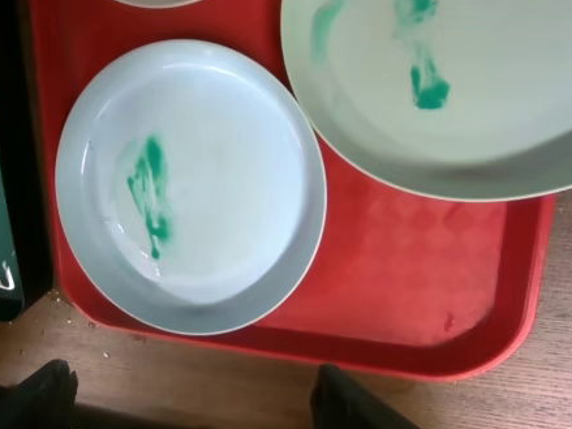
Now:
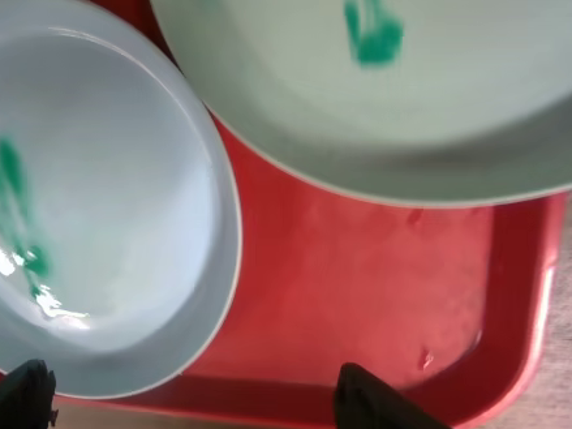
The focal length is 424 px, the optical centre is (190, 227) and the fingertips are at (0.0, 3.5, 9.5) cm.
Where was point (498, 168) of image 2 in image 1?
[509, 182]
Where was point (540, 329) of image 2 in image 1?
[534, 302]
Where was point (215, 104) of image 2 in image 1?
[317, 124]
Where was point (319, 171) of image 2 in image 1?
[386, 175]
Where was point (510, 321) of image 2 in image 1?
[513, 297]
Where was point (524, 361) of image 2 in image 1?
[518, 331]
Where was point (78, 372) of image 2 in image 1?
[177, 317]
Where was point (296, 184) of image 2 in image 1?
[367, 184]
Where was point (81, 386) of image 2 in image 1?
[176, 325]
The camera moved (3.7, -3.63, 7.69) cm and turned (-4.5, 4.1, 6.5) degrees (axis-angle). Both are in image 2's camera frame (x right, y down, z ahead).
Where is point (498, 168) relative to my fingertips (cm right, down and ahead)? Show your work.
In image 1: (509, 182)
Lens distortion: small
Corrected for the turn = (509, 182) rotated by (4.5, -4.1, -6.5) degrees = (459, 118)
Shift in y = 118 - 168 = -50 px
Pixels from centre = 118 - 227 = -109 px
Depth = (focal length * move down - pixels from centre * move ahead) / shift = (424 * (-3.63) - (-109) * 7.69) / (-50) = (-1539.12 - (-838.21)) / (-50) = -700.91 / (-50) = 14.0 cm
Right of the camera = (x - centre x) * depth / focal length = (498 - 190) * 14.0 / 424 = 10.2 cm
Down from the camera = (y - centre y) * depth / focal length = (168 - 227) * 14.0 / 424 = -1.9 cm
Offset = (right, down, depth) - fingertips = (10.2, -1.9, 14.0) - (0.0, 3.5, 9.5) = (10.2, -5.4, 4.5) cm
Is that point where the fingertips would close? no
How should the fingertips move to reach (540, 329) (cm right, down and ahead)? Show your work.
In image 1: (534, 302)
Lens distortion: small
Corrected for the turn = (534, 302) rotated by (4.5, -4.1, -6.5) degrees = (488, 230)
Shift in y = 230 - 329 = -99 px
Pixels from centre = 230 - 227 = 3 px
Depth = (focal length * move down - pixels from centre * move ahead) / shift = (424 * (-3.63) - 3 * 7.69) / (-99) = (-1539.12 - 23.07) / (-99) = -1562.19 / (-99) = 15.8 cm
Right of the camera ≈ 13.2 cm
Down from the camera ≈ 3.8 cm
Offset = (right, down, depth) - fingertips = (13.2, 3.8, 15.8) - (0.0, 3.5, 9.5) = (13.2, 0.3, 6.3) cm
Is that point where the fingertips would close? no
